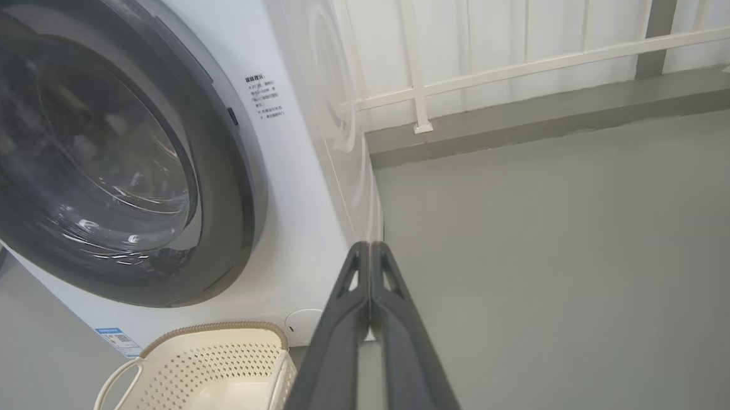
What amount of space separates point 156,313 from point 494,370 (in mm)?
577

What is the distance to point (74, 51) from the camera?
0.959 ft

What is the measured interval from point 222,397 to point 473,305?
1.588 ft

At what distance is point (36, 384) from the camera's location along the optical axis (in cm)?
66.0

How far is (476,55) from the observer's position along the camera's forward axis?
3.371 ft

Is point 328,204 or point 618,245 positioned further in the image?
point 618,245

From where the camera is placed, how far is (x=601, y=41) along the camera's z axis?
3.284 feet

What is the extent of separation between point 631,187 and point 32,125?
114.6 cm

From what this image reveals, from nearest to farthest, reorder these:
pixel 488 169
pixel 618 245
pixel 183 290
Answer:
pixel 183 290, pixel 618 245, pixel 488 169

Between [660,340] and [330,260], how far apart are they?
49.1cm

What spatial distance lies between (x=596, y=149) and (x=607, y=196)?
23.9cm

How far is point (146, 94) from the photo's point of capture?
0.297 meters

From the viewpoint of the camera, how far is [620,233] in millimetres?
621

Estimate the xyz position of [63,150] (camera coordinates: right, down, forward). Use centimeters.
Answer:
(-46.8, -8.4, 44.8)

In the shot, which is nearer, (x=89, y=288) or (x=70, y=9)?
(x=70, y=9)

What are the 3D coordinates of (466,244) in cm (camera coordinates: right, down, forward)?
(22.7, 9.1, 70.8)

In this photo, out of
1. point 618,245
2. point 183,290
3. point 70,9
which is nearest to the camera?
point 70,9

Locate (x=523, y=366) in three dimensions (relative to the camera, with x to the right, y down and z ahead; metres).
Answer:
(0.233, 0.240, 0.459)

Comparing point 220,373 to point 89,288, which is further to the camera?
point 220,373

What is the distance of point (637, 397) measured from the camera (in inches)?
15.33

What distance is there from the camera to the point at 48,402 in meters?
0.611

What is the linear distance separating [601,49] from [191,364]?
4.690ft

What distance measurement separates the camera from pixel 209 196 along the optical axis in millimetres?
343
